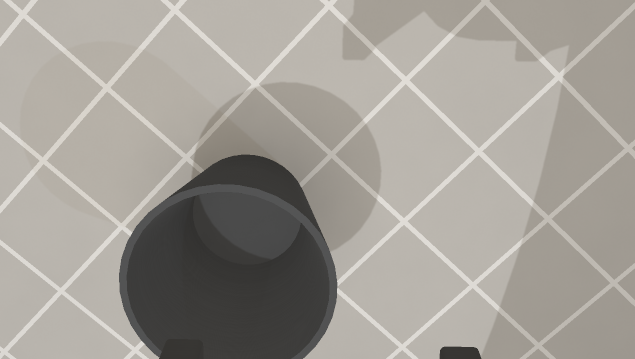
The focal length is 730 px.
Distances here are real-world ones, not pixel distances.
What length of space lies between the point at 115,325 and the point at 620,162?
0.268 metres

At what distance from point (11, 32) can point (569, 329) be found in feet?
1.030

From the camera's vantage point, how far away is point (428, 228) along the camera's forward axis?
1.202 feet

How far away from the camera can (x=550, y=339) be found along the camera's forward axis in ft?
1.265

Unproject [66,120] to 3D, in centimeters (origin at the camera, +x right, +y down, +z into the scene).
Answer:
(-12.1, -2.9, 34.9)

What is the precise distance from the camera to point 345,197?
361 millimetres

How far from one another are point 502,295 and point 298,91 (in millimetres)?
149

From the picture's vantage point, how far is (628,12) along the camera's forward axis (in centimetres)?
33.3

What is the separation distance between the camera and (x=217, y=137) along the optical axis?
1.154 ft

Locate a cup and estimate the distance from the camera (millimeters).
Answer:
(232, 271), 361 millimeters

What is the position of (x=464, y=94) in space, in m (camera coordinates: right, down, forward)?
(0.069, -0.040, 0.345)

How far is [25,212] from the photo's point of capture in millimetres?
364

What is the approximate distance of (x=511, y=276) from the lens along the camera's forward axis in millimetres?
374

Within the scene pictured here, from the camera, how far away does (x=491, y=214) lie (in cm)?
36.4
